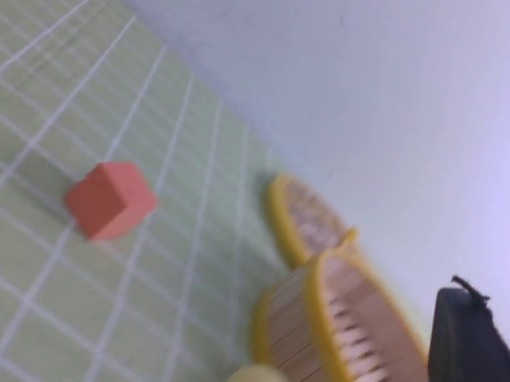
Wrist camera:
> Looking at the picture, what's the actual width of the red cube? (in millimeters)
Approx. 50 millimetres.
